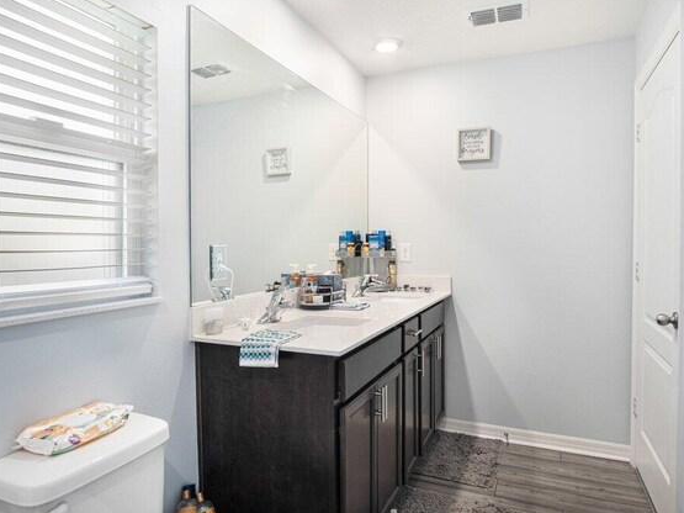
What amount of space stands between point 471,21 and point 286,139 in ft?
3.90

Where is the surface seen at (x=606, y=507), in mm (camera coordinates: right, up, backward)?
(1237, -1172, -2268)

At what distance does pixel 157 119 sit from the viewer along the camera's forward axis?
162 centimetres

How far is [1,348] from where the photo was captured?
1147 mm

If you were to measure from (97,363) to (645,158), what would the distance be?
8.76ft

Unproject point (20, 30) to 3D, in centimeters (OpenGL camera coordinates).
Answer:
(-83, 58, -120)

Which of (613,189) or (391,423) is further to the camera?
(613,189)

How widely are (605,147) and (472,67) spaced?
960 millimetres

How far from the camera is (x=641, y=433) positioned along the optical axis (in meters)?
2.53

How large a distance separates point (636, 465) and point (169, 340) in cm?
256

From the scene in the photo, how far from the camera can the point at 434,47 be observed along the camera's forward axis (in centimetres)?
292

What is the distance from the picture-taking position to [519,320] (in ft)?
9.96

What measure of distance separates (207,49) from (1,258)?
1.09 metres

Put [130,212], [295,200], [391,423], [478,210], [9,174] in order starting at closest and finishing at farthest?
[9,174] < [130,212] < [391,423] < [295,200] < [478,210]

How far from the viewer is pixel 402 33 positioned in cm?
273

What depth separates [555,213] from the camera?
2952 mm

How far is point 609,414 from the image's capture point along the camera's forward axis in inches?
112

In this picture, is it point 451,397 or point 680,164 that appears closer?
point 680,164

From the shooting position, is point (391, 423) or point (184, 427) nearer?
point (184, 427)

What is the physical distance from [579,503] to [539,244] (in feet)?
4.67

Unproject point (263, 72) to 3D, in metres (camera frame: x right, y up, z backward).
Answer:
(-0.37, 0.85, -2.20)

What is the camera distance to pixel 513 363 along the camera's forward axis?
10.0ft

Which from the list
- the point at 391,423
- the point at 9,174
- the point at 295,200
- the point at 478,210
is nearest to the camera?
the point at 9,174
